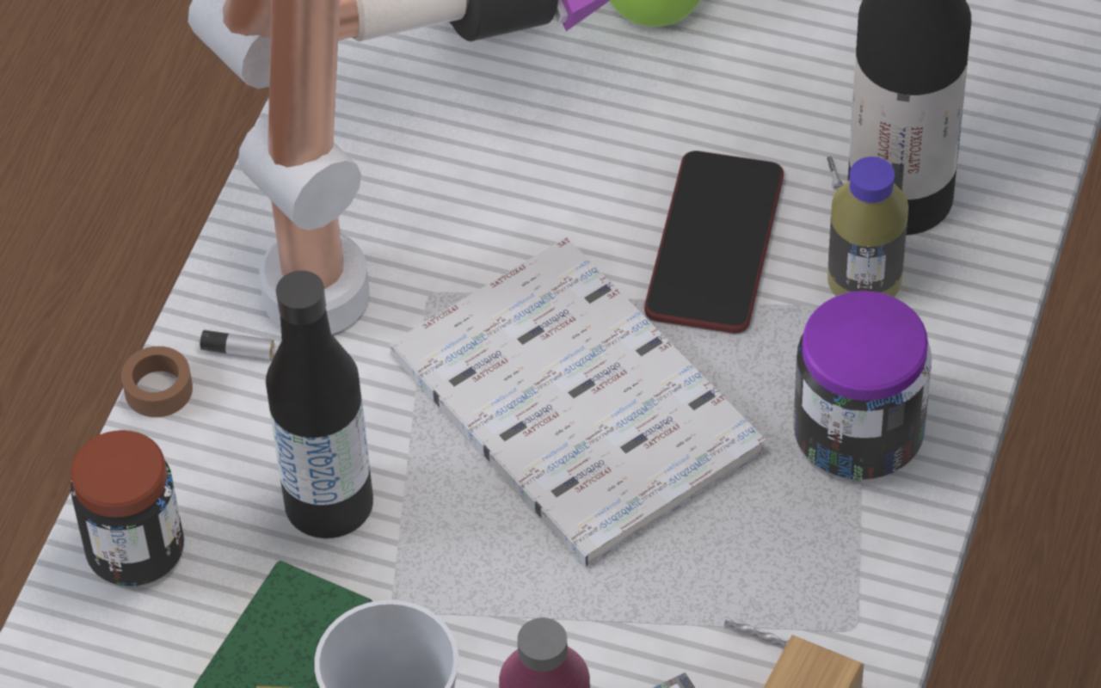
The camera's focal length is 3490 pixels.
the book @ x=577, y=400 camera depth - 2.37 metres
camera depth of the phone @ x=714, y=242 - 2.46 metres
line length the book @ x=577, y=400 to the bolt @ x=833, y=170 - 0.28 metres
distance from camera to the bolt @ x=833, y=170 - 2.50 metres
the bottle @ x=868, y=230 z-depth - 2.37 metres
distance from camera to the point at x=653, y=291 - 2.43 metres
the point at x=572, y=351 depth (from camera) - 2.40 metres
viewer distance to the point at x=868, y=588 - 2.29 metres
